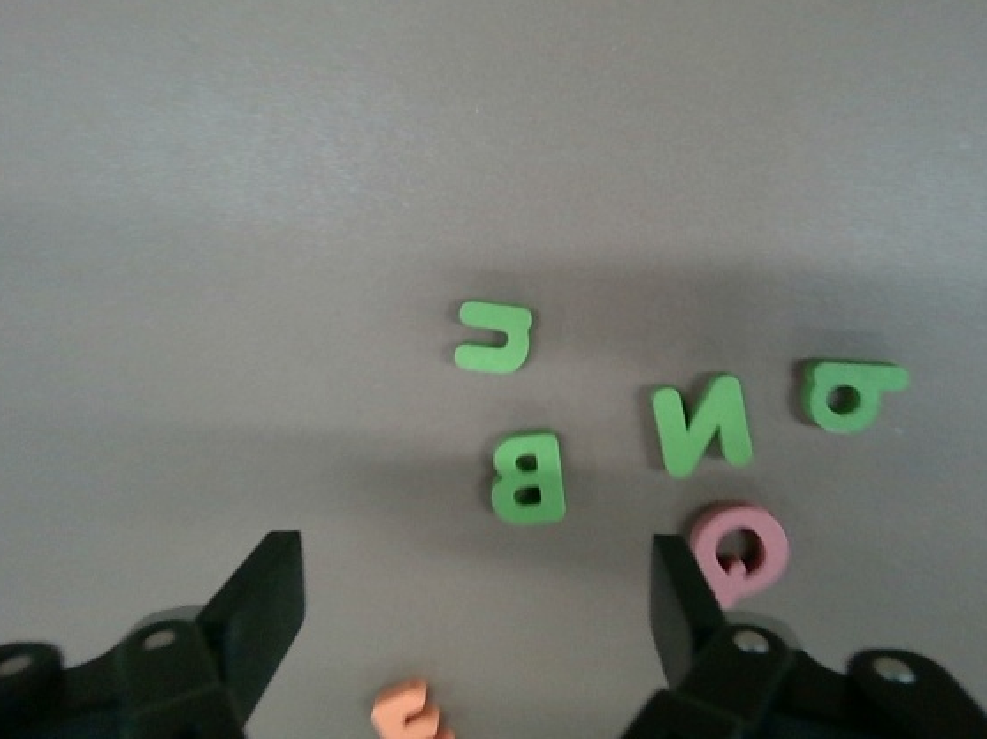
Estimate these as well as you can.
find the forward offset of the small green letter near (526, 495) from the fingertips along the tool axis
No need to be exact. Around 8 cm to go.
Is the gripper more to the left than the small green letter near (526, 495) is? yes
